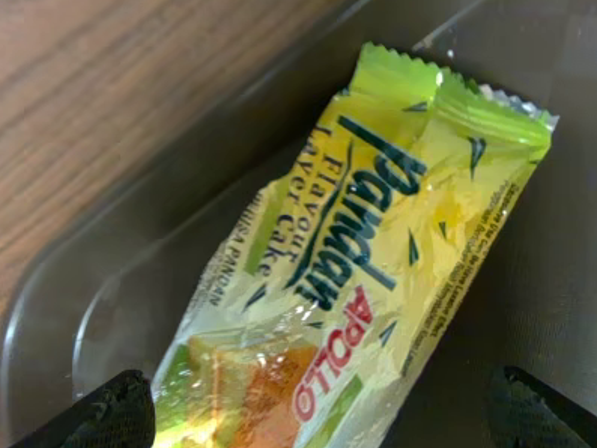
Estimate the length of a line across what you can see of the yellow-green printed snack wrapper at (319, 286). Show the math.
Real span: about 5.4 cm
Endpoints: (228, 235), (432, 350)
Apparent span = sqrt((432 - 228)^2 + (350 - 235)^2) = 234 px
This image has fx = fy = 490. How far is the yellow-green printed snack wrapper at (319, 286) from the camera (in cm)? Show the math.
Depth = focal length * real span / apparent span = 490 * 5.4 / 234 = 11.3 cm
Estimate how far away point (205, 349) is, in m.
0.114
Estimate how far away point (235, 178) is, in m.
0.130
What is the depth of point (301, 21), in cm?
12.6
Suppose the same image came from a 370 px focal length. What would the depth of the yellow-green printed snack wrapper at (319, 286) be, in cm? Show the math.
Depth = focal length * real span / apparent span = 370 * 5.4 / 234 = 8.5 cm
